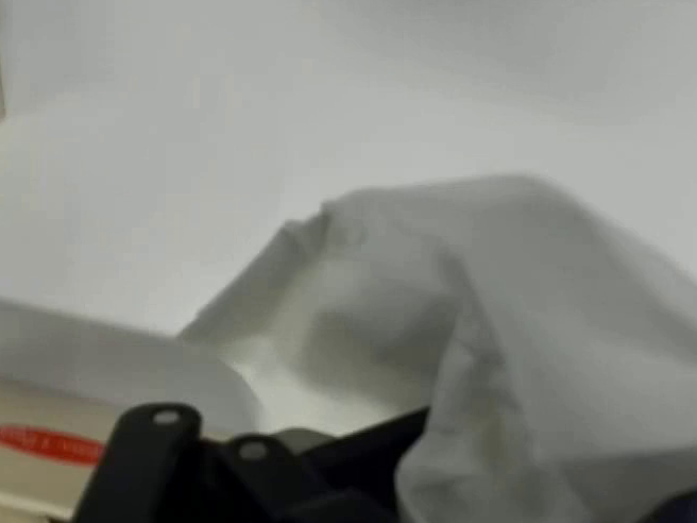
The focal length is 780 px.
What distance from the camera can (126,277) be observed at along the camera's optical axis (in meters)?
0.284

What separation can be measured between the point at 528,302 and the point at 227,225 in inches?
6.09

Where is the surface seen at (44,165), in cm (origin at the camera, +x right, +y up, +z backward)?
(-10.6, 3.3, -27.0)

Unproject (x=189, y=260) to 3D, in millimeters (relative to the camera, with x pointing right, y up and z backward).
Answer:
(-57, 0, -278)

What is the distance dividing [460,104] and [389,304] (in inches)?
4.51

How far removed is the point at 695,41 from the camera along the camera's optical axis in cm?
23.1

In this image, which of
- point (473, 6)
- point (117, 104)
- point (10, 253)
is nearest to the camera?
point (473, 6)

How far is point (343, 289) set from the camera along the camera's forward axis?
0.152m

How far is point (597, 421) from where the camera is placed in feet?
0.390

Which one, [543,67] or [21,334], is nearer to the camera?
[543,67]

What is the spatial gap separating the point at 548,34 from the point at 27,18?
16.3cm

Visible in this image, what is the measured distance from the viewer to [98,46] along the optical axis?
0.252 m

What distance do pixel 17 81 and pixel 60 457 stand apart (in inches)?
5.14

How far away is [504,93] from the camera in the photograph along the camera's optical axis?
9.55 inches

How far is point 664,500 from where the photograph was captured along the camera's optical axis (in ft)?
0.369

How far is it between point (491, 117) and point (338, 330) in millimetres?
119

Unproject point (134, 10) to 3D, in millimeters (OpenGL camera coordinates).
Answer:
(-67, 79, -246)

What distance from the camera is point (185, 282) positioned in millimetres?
281

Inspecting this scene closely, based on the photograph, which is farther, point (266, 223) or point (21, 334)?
point (21, 334)

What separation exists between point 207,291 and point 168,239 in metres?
0.024

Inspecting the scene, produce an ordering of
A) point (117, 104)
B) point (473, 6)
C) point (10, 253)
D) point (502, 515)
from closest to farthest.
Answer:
1. point (502, 515)
2. point (473, 6)
3. point (117, 104)
4. point (10, 253)

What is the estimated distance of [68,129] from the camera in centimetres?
26.4
